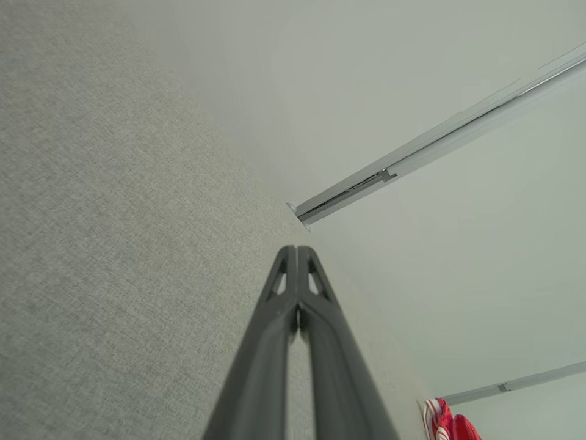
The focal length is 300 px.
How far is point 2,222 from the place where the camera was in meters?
0.14

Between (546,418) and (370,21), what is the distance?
4.647 ft

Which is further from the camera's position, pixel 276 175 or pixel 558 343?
pixel 558 343

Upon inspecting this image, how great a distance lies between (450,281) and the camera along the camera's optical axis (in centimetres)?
86.1

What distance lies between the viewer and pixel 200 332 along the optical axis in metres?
0.20

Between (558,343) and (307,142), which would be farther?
(558,343)

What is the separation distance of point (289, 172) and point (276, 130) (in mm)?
102

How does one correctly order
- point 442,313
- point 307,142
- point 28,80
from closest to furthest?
point 28,80 → point 307,142 → point 442,313

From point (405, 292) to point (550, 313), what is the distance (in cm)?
49.1

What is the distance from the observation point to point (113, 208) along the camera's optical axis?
0.20 meters

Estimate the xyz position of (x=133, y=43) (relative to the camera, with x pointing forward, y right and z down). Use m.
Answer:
(0.338, -0.177, -0.197)

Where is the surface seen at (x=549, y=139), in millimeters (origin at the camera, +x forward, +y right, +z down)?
(644, 581, -185)

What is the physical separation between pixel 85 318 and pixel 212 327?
3.28 inches

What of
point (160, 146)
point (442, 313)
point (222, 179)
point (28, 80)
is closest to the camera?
point (28, 80)

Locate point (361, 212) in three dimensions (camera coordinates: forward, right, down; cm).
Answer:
(77.3, 17.8, -1.8)

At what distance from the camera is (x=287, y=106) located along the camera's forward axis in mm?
656

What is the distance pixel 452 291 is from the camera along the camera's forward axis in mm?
879

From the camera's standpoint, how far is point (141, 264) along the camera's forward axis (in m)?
0.19

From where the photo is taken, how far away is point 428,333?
97.8 centimetres

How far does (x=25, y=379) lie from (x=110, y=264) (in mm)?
69

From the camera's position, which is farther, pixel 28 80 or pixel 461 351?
pixel 461 351

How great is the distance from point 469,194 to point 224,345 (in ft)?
2.37

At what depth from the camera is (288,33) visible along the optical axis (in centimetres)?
58.7
